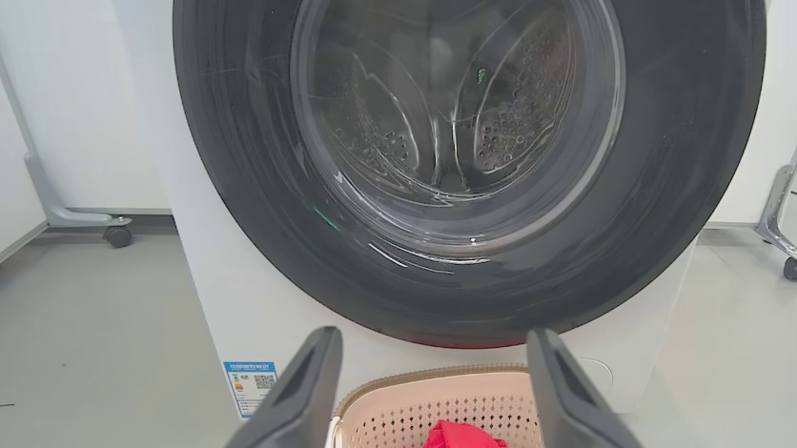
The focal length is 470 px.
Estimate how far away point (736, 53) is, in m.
0.321
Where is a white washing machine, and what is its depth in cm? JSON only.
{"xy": [448, 103], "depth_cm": 47.4}
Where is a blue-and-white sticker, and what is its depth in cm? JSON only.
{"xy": [249, 375], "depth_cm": 58.7}
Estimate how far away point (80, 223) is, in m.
1.070
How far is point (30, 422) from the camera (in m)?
0.639
